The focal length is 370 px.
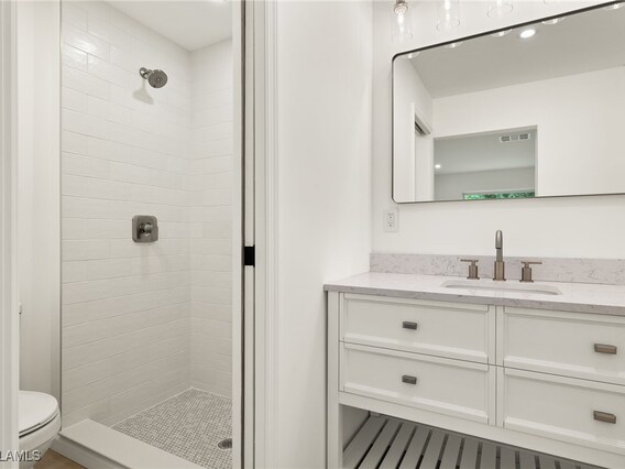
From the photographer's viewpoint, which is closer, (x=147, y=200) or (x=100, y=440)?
(x=100, y=440)

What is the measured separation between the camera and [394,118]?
203 centimetres

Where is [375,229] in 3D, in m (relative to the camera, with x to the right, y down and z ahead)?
(0.35, -0.03, 2.08)

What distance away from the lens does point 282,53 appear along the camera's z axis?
1.23 metres

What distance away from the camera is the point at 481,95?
1836 millimetres

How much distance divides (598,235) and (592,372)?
76cm

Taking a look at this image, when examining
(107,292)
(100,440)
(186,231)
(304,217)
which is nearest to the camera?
(304,217)

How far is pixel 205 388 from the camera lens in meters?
2.51

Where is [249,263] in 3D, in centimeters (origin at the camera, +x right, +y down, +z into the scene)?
(-20, 9, 120)

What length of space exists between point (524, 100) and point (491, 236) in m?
0.65

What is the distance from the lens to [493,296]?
4.03ft

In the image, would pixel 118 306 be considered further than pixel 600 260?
Yes

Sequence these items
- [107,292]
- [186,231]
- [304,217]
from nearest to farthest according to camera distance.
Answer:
[304,217] < [107,292] < [186,231]

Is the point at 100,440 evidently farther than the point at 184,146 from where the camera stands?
No

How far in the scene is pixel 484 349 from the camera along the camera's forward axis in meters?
1.24

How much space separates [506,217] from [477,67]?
0.76 m

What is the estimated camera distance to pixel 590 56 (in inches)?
63.8

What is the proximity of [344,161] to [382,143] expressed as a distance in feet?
1.52

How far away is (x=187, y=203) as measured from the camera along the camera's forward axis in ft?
8.34

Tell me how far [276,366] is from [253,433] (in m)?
0.23

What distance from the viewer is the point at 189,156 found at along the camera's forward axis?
2551 millimetres

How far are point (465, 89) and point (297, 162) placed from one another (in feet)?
3.59

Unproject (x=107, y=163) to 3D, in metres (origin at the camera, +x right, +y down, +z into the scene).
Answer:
(-1.15, -0.40, 2.12)
